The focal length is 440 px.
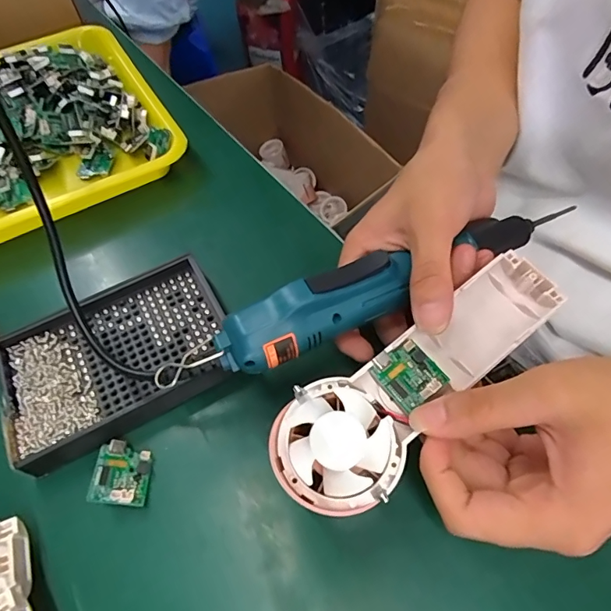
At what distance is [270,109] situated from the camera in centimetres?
102.5

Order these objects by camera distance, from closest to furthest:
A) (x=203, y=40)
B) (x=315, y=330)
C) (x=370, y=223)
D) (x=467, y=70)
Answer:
(x=315, y=330) < (x=370, y=223) < (x=467, y=70) < (x=203, y=40)

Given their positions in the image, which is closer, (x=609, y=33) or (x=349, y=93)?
(x=609, y=33)

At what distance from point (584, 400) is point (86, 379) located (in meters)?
0.27

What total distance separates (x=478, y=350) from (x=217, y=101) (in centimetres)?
90.4

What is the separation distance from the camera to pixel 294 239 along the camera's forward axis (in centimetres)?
34.3

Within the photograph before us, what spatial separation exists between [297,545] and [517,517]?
11.3 cm

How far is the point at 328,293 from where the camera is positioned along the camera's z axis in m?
0.23

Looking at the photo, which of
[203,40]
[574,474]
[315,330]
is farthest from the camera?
[203,40]

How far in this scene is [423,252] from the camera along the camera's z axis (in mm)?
232

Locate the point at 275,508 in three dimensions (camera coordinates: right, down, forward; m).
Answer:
(-0.017, 0.112, 0.242)

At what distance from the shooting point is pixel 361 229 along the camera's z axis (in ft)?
0.89

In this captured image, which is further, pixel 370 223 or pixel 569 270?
pixel 569 270

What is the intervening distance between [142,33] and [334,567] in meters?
0.80

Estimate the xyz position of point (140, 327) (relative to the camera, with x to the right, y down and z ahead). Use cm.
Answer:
(-10.8, 1.5, 28.6)

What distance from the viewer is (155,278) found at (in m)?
0.30

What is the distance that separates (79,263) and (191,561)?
0.22 m

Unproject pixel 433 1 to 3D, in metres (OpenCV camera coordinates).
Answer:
(0.257, -0.611, 0.878)

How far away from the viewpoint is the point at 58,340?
283 mm

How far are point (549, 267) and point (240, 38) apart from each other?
1.58 metres

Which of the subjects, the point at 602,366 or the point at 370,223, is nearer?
the point at 602,366

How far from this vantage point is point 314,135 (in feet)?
3.59

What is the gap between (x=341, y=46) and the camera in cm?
127.2
